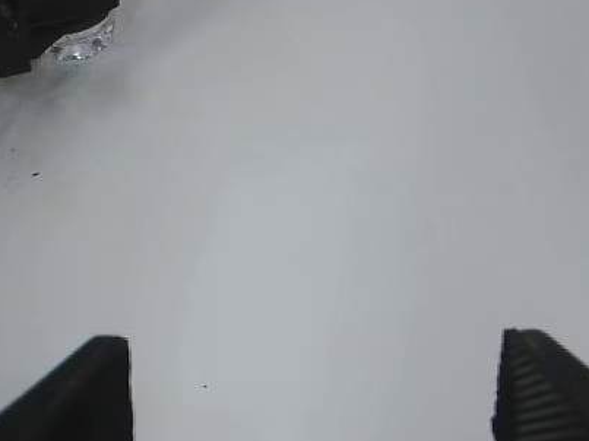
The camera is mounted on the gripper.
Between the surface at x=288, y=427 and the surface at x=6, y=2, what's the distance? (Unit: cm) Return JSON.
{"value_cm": 29.1}

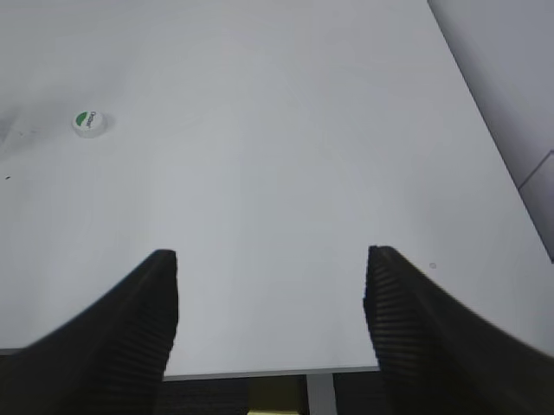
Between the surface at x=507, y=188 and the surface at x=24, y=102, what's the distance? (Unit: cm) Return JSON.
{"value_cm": 51.8}

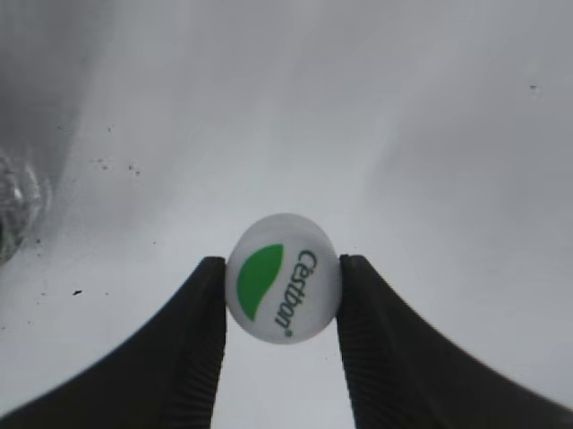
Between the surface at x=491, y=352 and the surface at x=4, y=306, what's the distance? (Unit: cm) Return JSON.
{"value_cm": 20.8}

